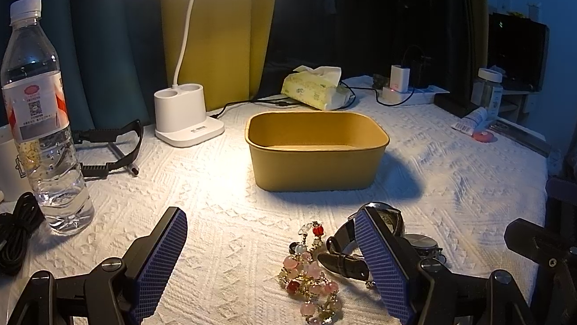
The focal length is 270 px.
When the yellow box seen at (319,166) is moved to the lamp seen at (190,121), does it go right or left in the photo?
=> left
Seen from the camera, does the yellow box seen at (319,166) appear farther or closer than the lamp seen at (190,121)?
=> closer
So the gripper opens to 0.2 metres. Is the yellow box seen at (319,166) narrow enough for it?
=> yes
